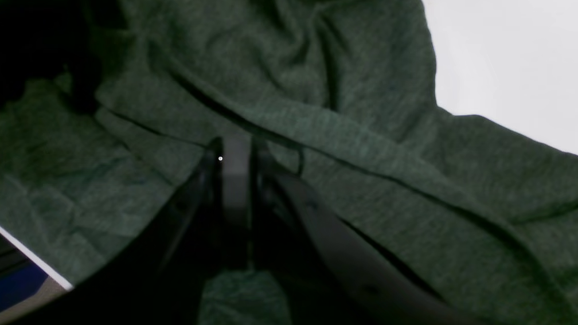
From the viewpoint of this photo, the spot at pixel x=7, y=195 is 14 cm away.
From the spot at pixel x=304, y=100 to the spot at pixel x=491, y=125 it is 8 cm.
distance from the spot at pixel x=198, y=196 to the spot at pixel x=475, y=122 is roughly 13 cm
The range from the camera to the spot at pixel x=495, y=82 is 15 cm.
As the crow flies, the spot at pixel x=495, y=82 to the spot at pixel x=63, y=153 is 20 cm.
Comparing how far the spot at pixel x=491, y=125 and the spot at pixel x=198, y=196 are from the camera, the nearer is the spot at pixel x=198, y=196.
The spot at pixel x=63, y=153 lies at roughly 14 cm from the camera.
